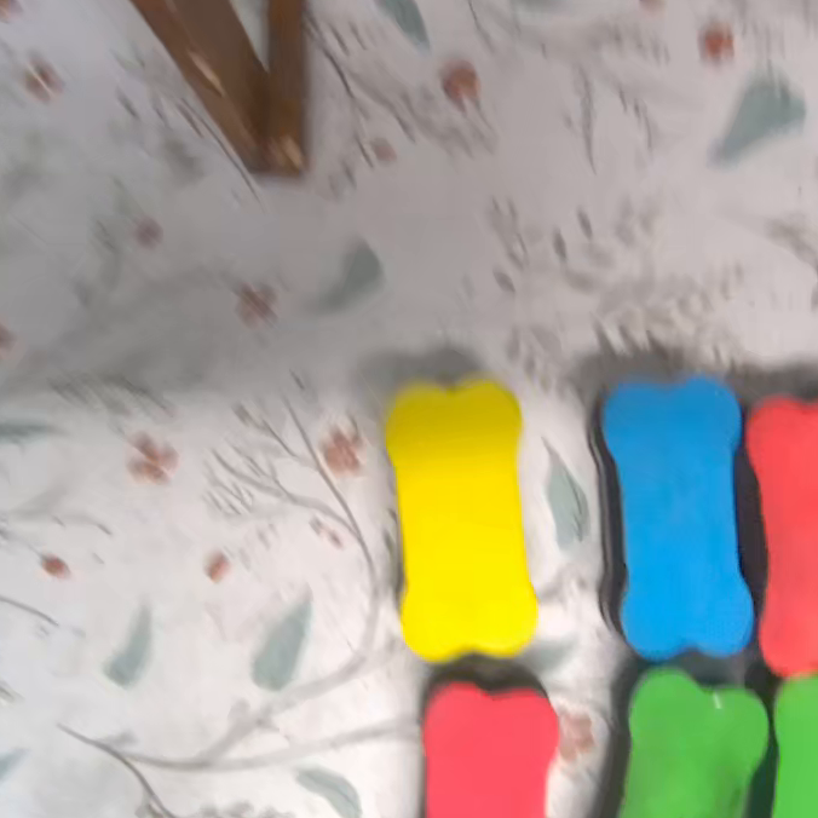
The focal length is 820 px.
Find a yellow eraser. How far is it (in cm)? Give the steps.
Position in the image: (455, 428)
Endpoints: (399, 525), (521, 515)
Apparent span = √((521 − 399)² + (525 − 515)²) = 122 px
True span ≈ 3.4 cm
Depth = focal length × true span ÷ apparent span = 820 × 3.4 ÷ 122 = 22.9 cm
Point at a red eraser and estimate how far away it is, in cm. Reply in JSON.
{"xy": [488, 736], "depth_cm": 22.5}
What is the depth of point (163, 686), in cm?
24.6
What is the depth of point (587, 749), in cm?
24.5
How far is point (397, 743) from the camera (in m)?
0.245
